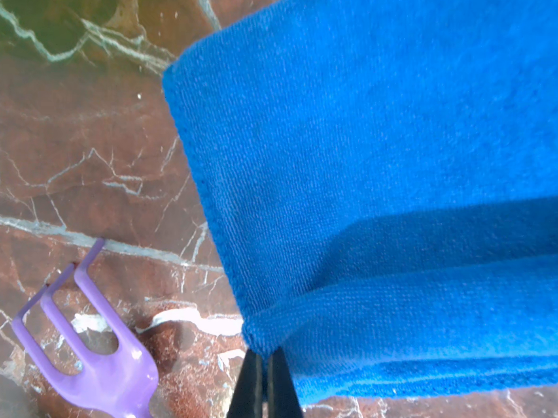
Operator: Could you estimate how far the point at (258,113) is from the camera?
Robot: 10.8cm
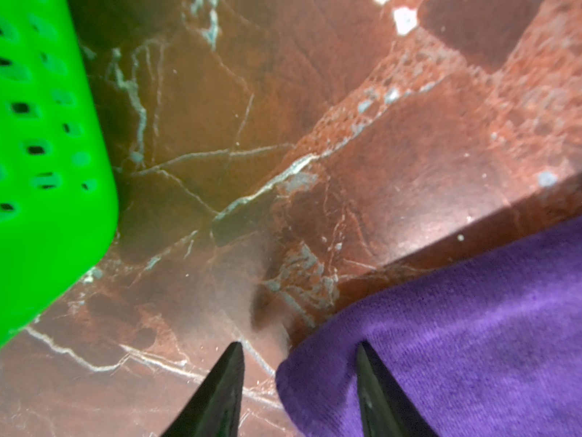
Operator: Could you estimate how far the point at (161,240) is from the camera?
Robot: 10.0cm
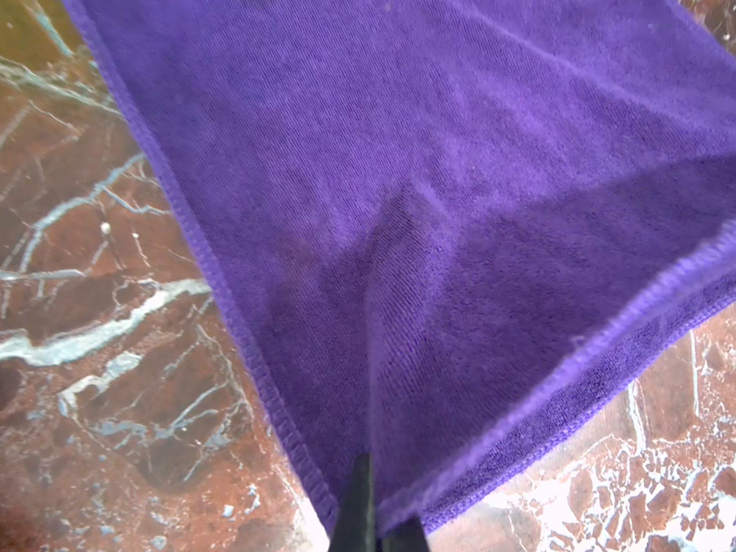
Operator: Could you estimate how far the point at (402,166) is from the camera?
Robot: 15.9cm
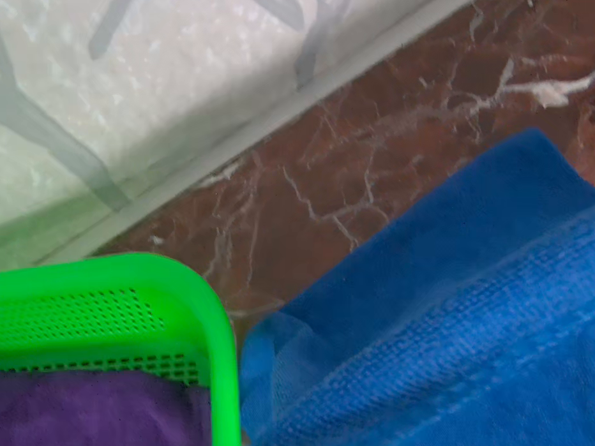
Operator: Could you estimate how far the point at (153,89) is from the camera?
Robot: 32.7cm
